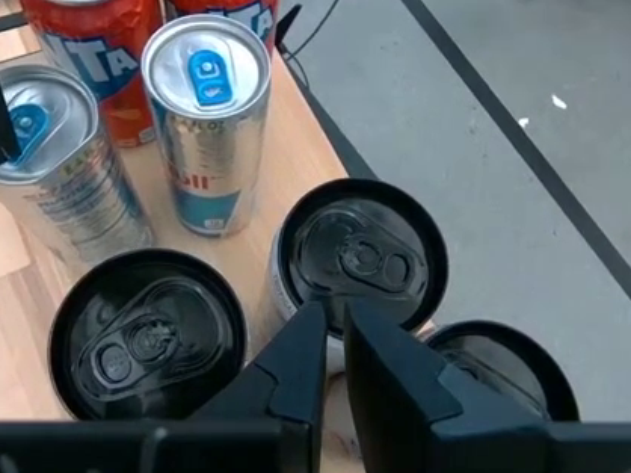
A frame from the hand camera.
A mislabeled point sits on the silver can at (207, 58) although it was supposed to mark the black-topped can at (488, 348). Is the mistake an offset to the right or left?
left
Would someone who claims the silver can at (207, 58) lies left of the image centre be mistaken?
no
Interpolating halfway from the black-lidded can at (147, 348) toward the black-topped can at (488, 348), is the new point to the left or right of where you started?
right
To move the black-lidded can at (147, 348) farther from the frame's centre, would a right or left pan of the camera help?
right
